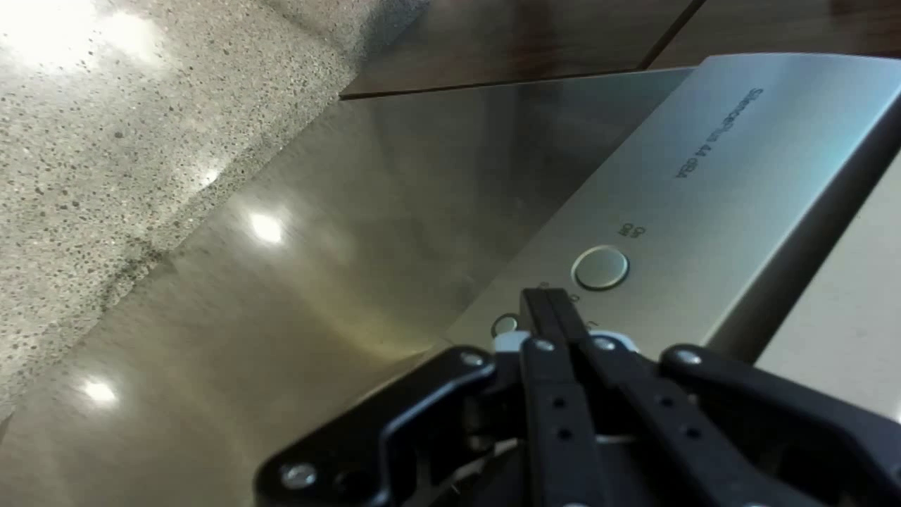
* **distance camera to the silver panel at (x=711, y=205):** 20.3 centimeters
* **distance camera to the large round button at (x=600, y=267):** 20.6 centimeters
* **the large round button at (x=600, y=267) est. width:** 2.3 centimeters
